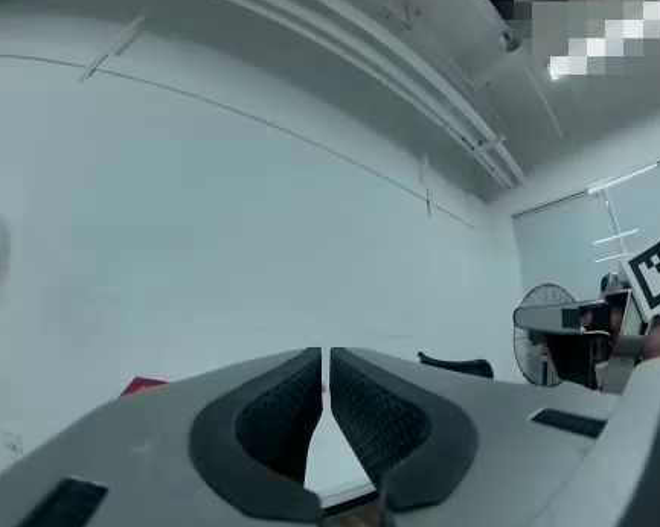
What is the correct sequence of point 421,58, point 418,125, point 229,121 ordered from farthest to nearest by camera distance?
point 418,125
point 421,58
point 229,121

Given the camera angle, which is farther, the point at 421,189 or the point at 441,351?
the point at 421,189

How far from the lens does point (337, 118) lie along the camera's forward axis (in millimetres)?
1439

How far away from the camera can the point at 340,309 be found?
1193 millimetres

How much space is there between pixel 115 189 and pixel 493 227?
11.317 ft

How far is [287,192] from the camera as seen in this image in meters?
1.132

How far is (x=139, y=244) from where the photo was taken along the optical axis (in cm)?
74.1

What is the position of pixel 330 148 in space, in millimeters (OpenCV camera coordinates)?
(5, -727, 1341)

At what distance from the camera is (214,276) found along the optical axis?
89.1 centimetres

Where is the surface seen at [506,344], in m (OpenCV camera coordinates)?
(1.912, 0.927, 2.144)

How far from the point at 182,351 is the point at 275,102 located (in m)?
1.406

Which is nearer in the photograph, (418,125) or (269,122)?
(269,122)

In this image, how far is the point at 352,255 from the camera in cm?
129.4

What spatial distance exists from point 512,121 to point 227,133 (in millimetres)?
3495

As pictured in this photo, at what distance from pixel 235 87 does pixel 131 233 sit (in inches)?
39.20

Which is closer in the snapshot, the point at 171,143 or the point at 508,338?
the point at 171,143

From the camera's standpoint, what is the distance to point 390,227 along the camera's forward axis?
1512mm

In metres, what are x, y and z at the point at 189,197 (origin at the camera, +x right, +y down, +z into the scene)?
(-0.610, -0.278, 0.870)

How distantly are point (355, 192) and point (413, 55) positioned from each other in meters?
1.030

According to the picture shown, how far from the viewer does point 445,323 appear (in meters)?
1.678

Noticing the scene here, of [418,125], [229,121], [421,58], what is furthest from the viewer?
[418,125]

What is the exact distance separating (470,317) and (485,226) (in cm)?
124.8

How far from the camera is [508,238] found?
7.727 feet
